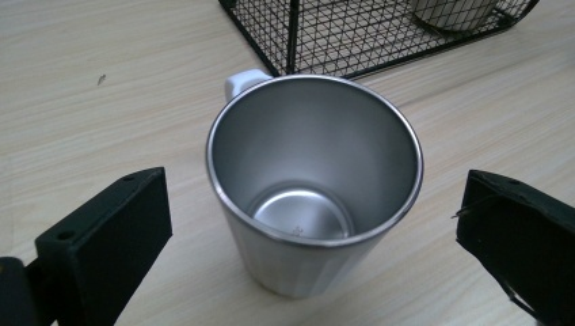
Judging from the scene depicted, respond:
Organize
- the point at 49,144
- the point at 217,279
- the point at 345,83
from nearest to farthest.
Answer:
the point at 345,83, the point at 217,279, the point at 49,144

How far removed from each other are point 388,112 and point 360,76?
0.179 meters

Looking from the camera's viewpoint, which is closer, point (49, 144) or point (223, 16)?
point (49, 144)

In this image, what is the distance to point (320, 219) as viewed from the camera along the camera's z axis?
0.620 feet

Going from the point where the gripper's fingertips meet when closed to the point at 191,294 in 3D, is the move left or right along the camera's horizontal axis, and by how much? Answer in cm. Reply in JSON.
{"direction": "left", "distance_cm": 6.9}

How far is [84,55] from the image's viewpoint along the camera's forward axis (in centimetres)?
31.3

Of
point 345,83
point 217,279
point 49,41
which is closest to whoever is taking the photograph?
point 345,83

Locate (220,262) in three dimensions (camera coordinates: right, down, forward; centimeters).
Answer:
(-4.4, 6.6, 19.4)

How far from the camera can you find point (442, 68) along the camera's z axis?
12.57 inches

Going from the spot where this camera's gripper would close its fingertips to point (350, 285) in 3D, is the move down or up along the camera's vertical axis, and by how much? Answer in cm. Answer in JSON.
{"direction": "down", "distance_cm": 7.0}

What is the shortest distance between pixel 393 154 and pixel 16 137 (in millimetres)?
297

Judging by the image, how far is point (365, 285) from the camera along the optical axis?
18.7 centimetres

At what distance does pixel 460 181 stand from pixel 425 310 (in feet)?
0.355

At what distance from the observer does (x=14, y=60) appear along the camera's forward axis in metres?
0.304

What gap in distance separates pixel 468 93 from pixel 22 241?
395mm

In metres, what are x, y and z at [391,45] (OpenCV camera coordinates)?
(0.119, -0.135, 0.337)

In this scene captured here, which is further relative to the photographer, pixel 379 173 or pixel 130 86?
pixel 130 86

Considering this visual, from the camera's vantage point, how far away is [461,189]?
0.756 feet

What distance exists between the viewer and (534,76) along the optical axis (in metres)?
0.319

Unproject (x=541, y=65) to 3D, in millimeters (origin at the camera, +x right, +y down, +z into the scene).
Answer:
(288, -110, 331)

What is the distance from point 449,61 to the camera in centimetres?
32.6

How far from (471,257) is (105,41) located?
407 millimetres

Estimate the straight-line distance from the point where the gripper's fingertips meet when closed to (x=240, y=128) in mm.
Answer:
52

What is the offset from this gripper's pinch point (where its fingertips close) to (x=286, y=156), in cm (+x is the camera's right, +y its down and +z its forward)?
(-1.0, -1.1, 6.6)

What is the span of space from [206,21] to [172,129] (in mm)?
178

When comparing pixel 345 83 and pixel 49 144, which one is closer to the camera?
pixel 345 83

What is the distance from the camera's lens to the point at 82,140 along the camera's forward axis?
0.807 ft
